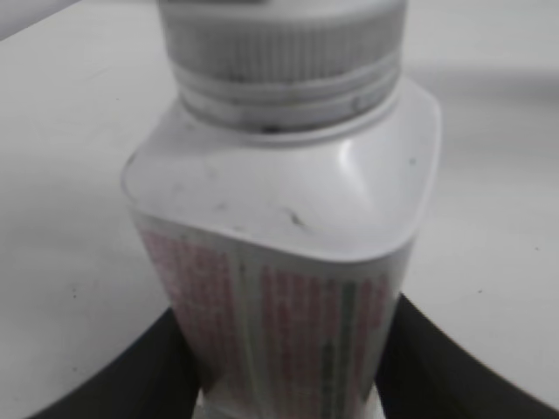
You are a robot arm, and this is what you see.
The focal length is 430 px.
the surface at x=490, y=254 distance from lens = 18.8 centimeters
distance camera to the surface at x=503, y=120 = 26.8 centimeters
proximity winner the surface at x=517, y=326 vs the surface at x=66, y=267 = the surface at x=517, y=326
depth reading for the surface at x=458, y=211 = 20.6 centimeters
